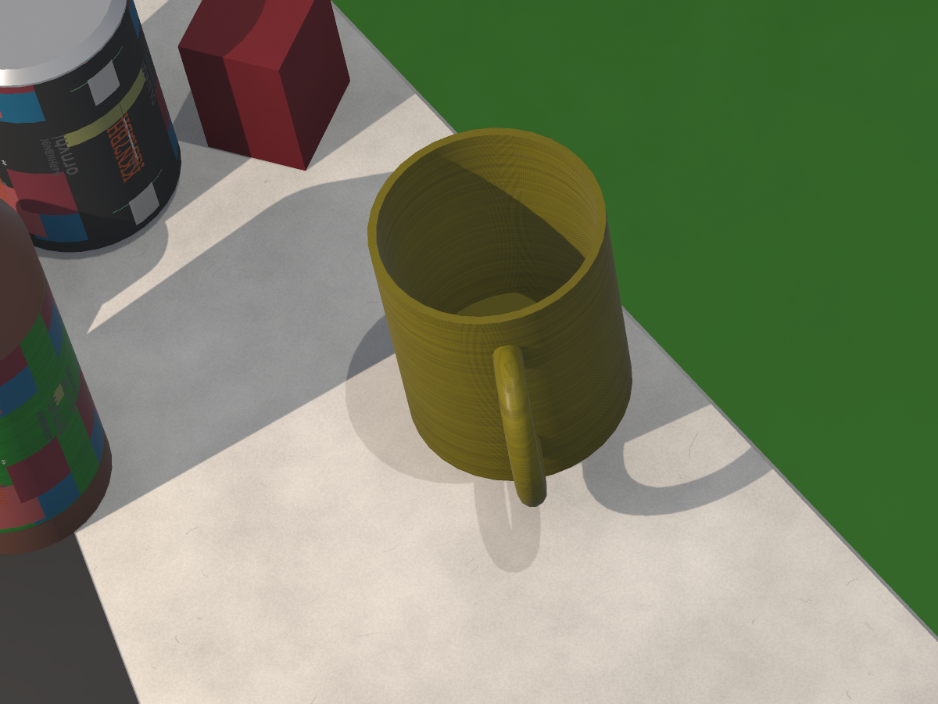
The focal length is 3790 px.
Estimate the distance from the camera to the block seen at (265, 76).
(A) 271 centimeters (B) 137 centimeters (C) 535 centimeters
(B) 137 centimeters
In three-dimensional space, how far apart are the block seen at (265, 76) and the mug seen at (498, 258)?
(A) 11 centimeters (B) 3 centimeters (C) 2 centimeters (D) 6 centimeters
(A) 11 centimeters
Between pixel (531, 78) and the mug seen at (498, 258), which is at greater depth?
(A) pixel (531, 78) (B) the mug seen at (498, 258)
(A) pixel (531, 78)
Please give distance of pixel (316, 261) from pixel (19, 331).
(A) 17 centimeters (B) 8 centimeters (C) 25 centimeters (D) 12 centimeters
(A) 17 centimeters
